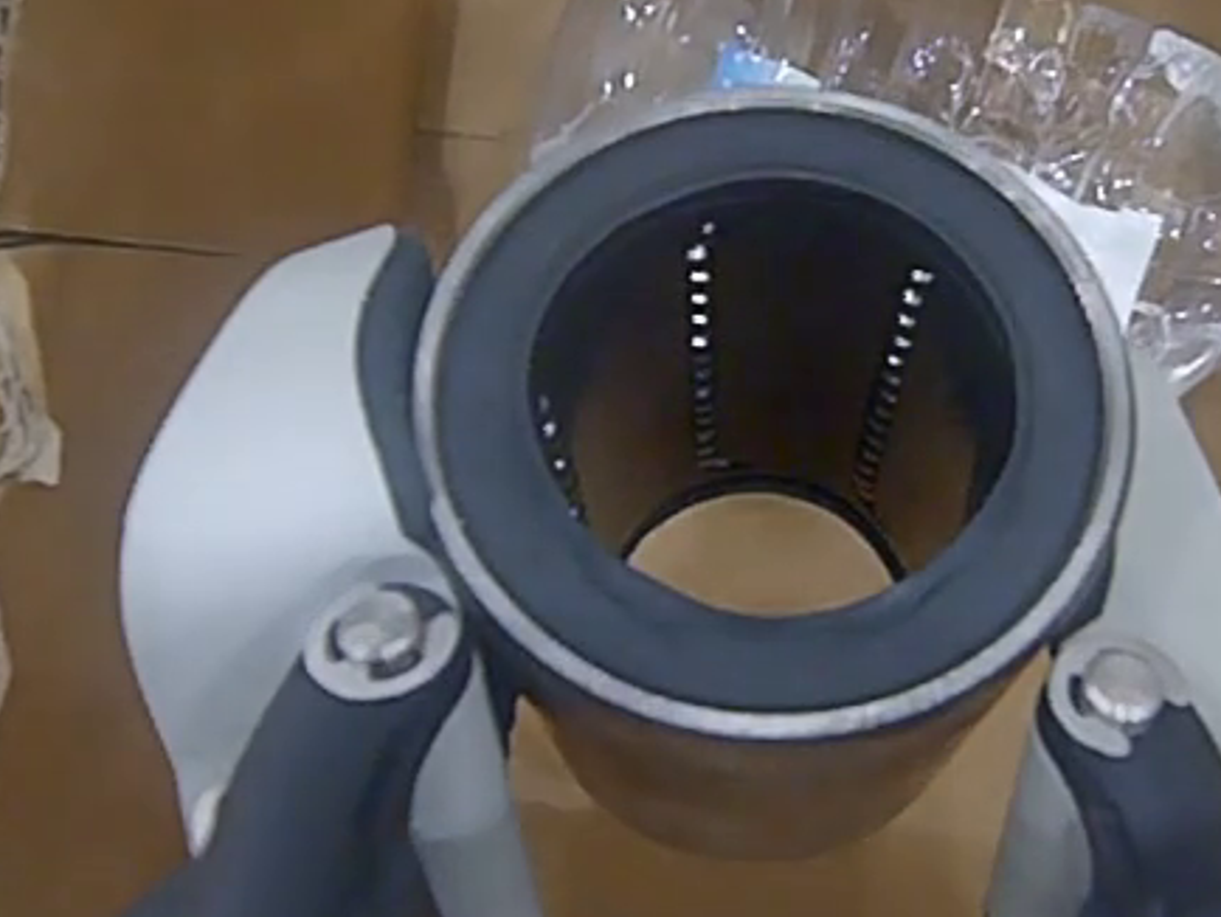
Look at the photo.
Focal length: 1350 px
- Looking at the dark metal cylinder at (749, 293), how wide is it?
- 5.3 cm
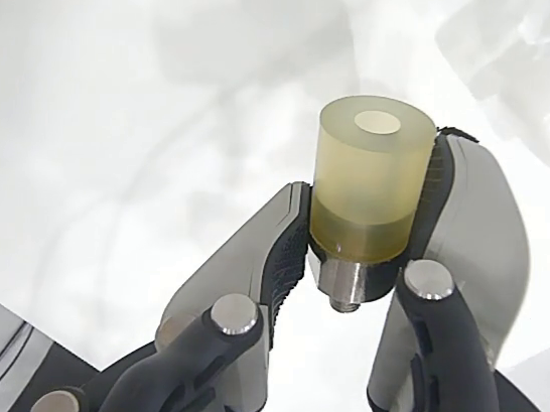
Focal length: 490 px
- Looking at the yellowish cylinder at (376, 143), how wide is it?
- 2.3 cm
